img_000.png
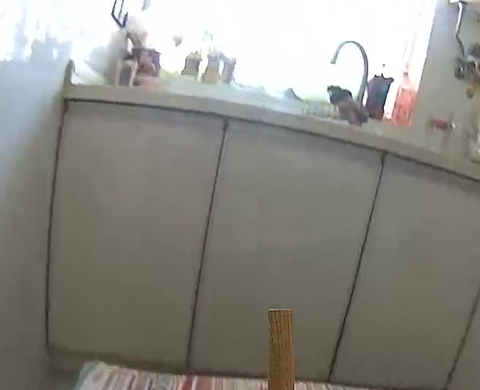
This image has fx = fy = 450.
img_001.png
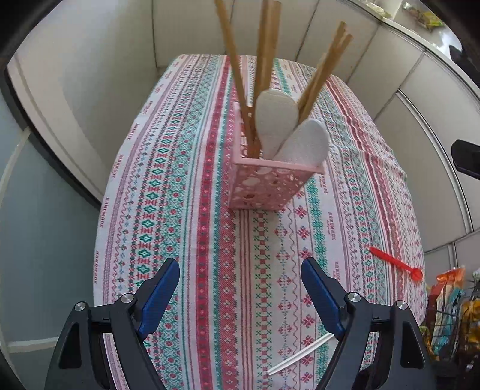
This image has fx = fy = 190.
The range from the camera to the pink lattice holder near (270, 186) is 17.2 centimeters.
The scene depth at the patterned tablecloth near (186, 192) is 22.4 centimeters.
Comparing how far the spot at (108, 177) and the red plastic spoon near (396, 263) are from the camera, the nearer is the red plastic spoon near (396, 263).
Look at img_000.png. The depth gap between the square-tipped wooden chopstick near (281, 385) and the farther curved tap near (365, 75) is 138.1 centimeters.
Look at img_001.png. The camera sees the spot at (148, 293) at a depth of 7.4 centimeters.
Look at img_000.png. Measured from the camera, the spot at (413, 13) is 174.2 centimeters away.
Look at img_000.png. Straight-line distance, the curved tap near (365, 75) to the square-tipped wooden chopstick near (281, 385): 151.8 centimeters.
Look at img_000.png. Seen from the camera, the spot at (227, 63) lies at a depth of 165.3 centimeters.
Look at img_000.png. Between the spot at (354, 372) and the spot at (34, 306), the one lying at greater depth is the spot at (354, 372).
